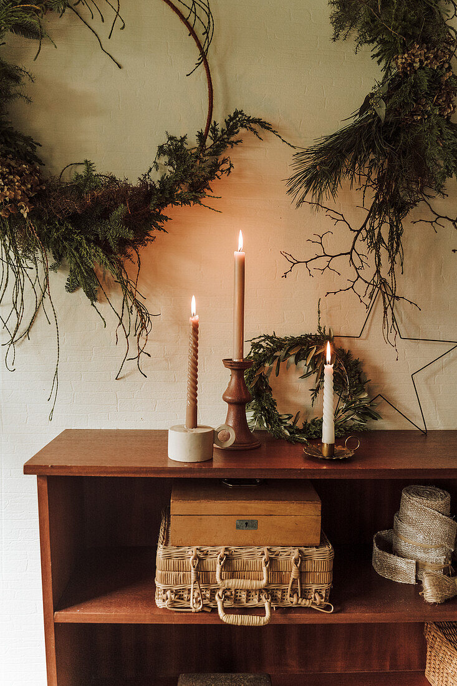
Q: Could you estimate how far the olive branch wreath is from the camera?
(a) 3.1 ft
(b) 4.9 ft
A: (b) 4.9 ft
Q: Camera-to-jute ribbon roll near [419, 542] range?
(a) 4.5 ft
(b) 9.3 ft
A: (a) 4.5 ft
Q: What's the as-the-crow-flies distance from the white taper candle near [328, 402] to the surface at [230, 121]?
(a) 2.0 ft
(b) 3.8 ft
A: (a) 2.0 ft
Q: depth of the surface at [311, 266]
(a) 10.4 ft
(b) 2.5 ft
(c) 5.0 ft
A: (c) 5.0 ft
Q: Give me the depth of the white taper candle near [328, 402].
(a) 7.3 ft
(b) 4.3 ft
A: (b) 4.3 ft
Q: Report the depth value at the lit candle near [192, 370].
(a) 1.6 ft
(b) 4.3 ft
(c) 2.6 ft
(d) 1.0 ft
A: (b) 4.3 ft
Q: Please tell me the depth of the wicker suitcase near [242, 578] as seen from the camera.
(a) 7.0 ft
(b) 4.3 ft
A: (b) 4.3 ft
